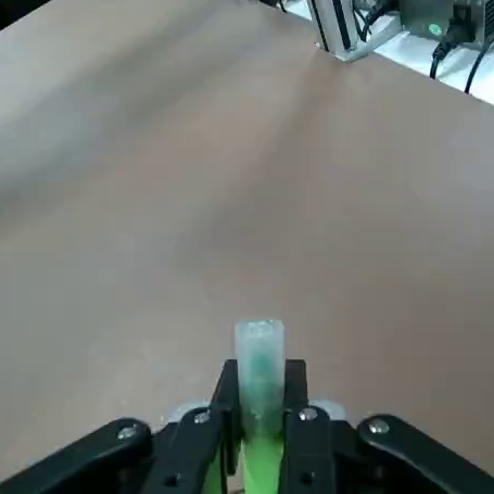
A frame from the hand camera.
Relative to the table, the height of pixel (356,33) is 2.1 cm.
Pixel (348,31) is 3.0 cm above the table.
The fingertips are 13.5 cm off the table.
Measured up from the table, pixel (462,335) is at 0.0 cm.
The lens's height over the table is 27.9 cm.
